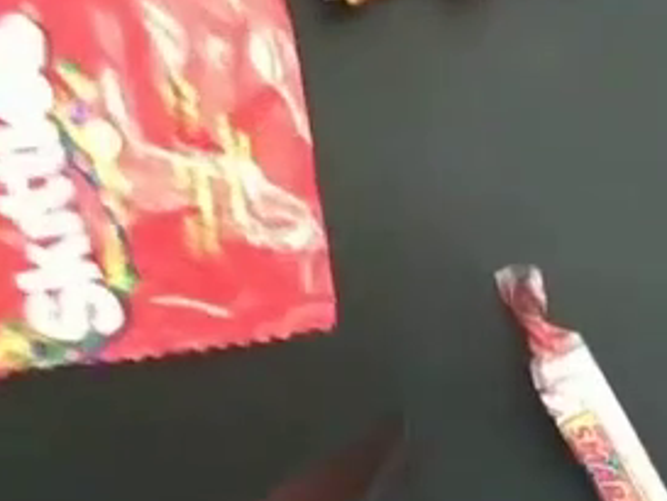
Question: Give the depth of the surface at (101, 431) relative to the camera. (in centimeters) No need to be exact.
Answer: 16

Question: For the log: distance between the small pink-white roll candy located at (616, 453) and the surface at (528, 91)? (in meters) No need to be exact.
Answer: 0.07

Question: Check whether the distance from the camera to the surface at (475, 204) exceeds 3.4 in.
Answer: Yes.

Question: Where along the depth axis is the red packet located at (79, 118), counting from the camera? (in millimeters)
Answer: 157

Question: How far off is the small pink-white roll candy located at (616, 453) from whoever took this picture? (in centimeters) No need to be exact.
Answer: 14

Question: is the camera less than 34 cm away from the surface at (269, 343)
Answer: Yes.

